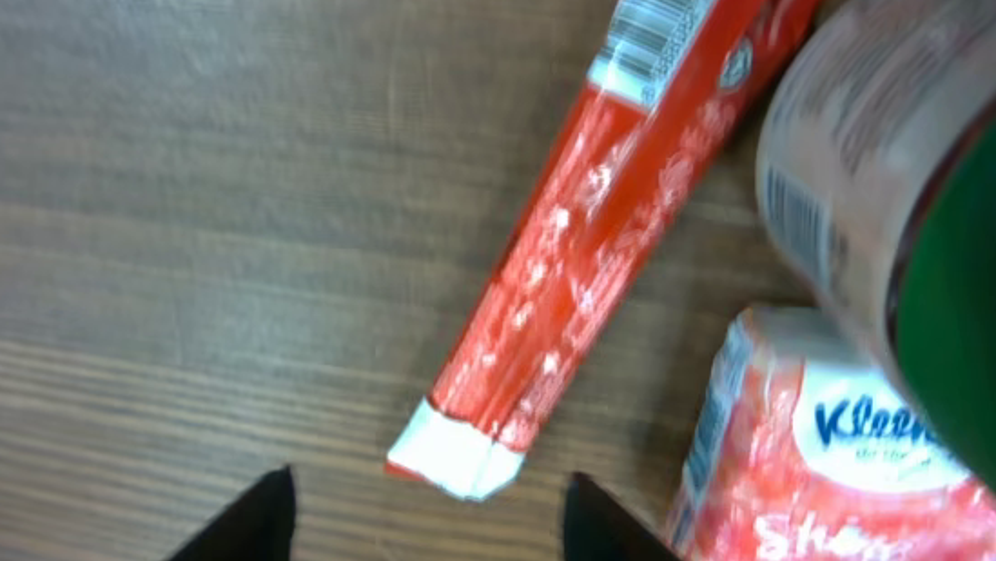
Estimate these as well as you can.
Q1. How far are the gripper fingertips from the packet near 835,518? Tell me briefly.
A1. The packet near 835,518 is located 84 millimeters from the end effector's fingertips.

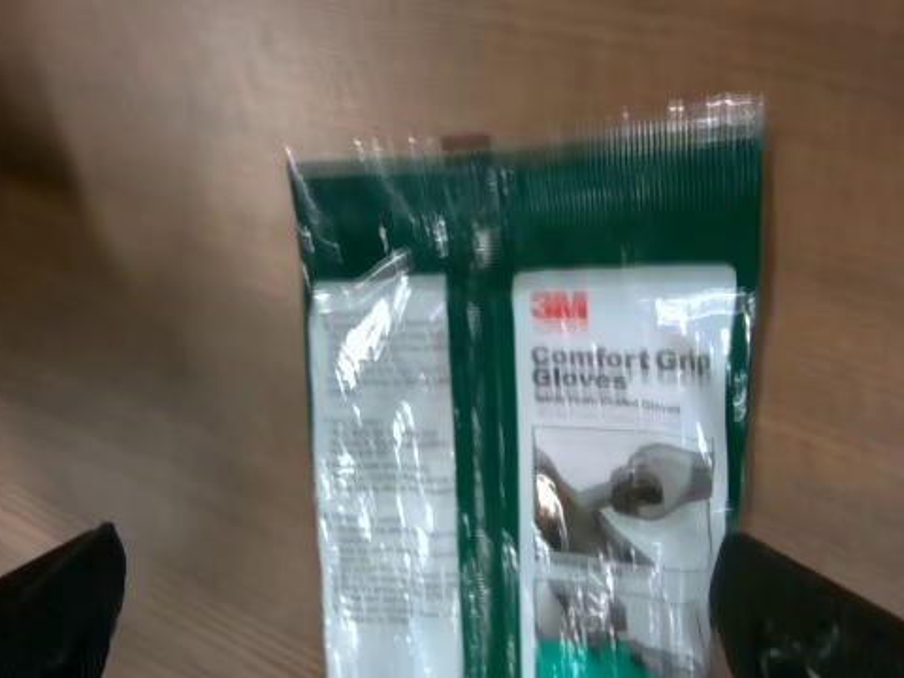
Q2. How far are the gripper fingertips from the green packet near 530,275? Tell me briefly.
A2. The green packet near 530,275 is located 109 millimeters from the end effector's fingertips.

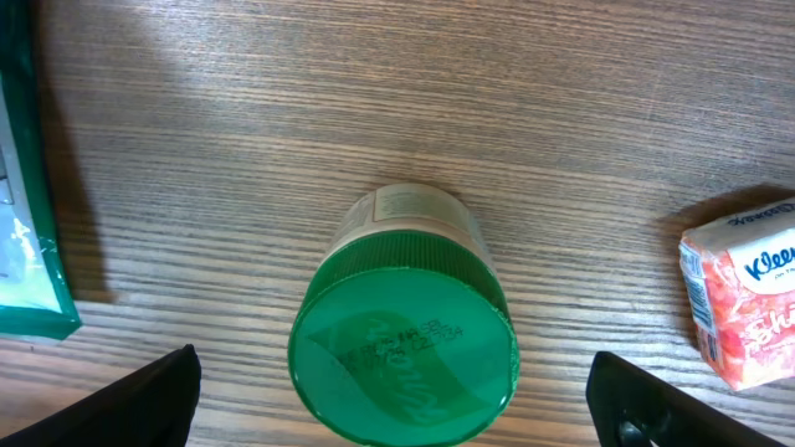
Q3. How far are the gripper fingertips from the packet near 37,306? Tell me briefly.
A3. The packet near 37,306 is located 205 millimeters from the end effector's fingertips.

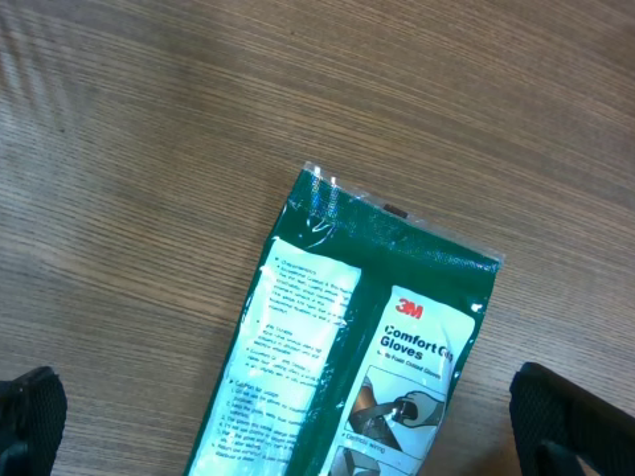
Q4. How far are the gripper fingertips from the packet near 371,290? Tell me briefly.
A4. The packet near 371,290 is located 150 millimeters from the end effector's fingertips.

